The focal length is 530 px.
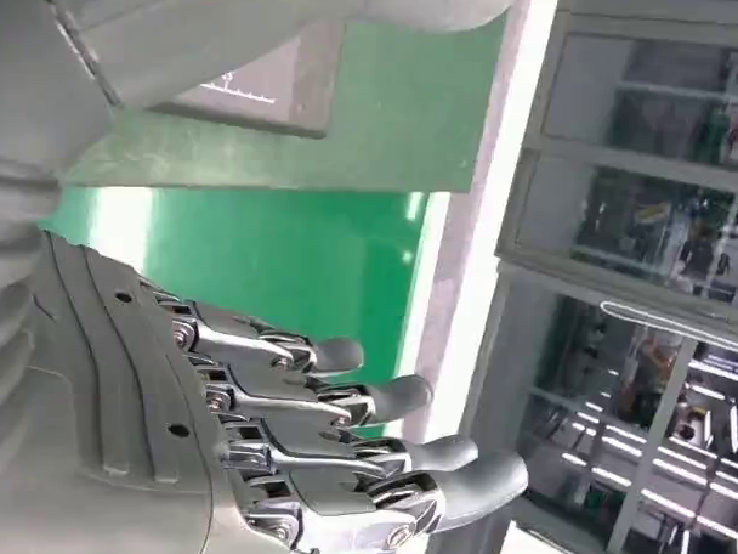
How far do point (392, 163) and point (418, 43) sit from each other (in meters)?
0.115

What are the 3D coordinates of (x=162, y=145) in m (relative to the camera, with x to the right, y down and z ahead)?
(-0.126, -0.081, 0.331)

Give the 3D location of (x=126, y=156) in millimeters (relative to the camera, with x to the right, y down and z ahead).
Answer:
(-140, -70, 316)

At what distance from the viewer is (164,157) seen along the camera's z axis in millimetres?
335

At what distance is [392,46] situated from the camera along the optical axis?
46.9cm

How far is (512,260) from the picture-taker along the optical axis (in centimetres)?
230.9

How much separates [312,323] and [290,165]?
0.204 meters

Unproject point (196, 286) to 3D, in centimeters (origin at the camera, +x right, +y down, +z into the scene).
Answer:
(-13.7, 0.7, 43.0)

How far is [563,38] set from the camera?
2130 mm

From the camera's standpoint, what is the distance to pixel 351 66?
43.7cm

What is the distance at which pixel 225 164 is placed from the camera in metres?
0.371

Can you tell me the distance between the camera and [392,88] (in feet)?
1.600

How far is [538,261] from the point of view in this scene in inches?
89.32

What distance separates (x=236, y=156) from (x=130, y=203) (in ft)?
0.249

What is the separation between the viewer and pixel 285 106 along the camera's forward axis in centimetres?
35.2
